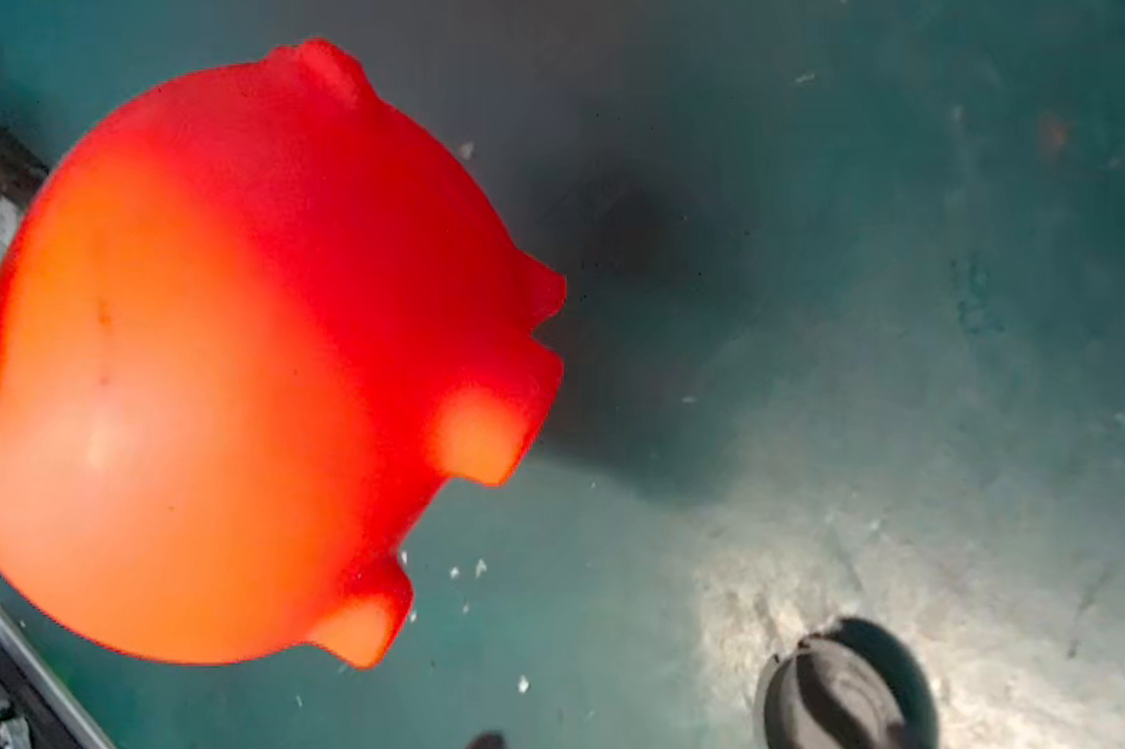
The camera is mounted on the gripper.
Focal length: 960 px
[request] I'm about to grab the red piggy bank at (246,351). How wide is it?
[reply] Roughly 85 millimetres.
